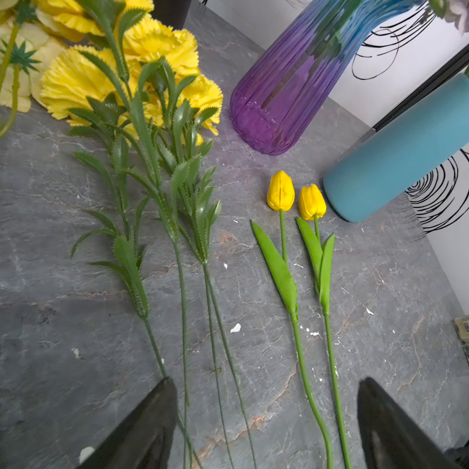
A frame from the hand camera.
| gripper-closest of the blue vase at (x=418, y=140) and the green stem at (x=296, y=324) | the green stem |
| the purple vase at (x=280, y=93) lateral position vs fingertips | right: 1.4 centimeters |
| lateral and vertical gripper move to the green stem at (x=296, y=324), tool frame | right: 2.7 centimeters / down: 10.2 centimeters |
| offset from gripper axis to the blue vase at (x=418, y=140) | right: 19.1 centimeters / up: 4.0 centimeters |
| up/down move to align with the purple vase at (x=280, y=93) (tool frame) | up: 9.0 centimeters |
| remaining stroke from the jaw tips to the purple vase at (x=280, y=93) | 28.6 centimeters |
